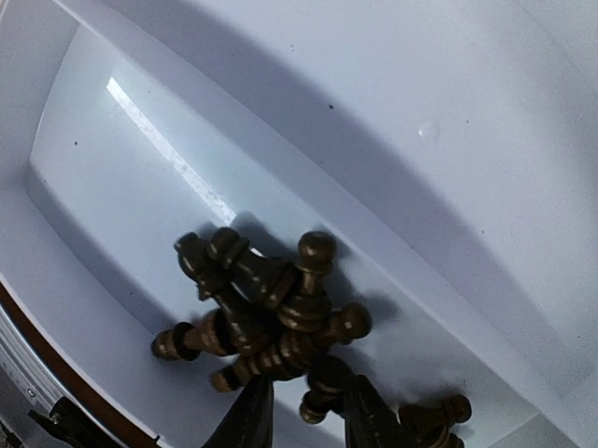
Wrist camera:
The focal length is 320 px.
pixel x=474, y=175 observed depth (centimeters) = 8
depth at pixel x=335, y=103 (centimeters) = 8
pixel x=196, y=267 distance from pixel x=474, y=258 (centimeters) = 8
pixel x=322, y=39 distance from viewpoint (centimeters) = 8
